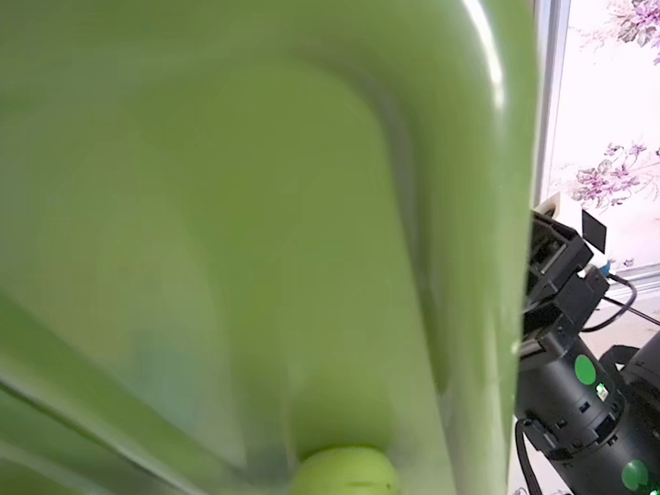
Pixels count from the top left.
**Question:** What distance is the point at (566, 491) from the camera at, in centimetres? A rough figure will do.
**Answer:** 25 cm

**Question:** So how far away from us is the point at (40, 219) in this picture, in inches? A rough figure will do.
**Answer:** 2 in

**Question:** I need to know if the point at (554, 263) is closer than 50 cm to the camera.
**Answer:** yes

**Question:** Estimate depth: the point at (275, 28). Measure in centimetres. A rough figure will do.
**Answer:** 4 cm

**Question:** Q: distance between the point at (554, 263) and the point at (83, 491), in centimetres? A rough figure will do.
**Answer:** 21 cm

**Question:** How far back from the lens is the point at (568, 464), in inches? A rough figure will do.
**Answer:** 9 in

